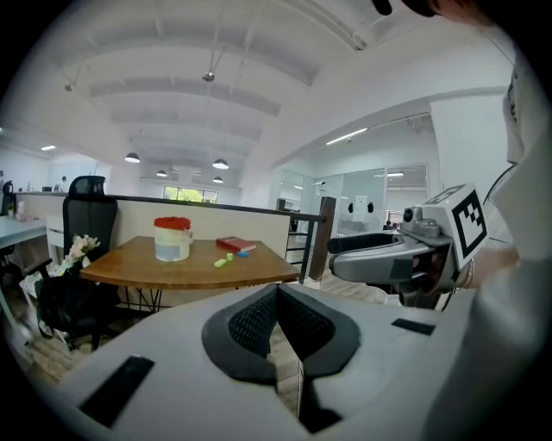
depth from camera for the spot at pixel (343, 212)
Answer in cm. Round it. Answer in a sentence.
The z-distance from the camera to the spot at pixel (343, 212) is 342 centimetres.
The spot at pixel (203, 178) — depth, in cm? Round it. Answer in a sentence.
From the viewpoint of this photo, the spot at pixel (203, 178) is 572 centimetres away.
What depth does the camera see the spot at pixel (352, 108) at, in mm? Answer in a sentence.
The spot at pixel (352, 108) appears at a camera distance of 1179 millimetres.
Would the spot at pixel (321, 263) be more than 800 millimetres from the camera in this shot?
yes
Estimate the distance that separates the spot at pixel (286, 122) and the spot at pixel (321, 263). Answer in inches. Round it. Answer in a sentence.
Between the spot at pixel (286, 122) and the spot at pixel (321, 263), the distance is 118 inches.
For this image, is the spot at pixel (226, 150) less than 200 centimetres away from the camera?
no
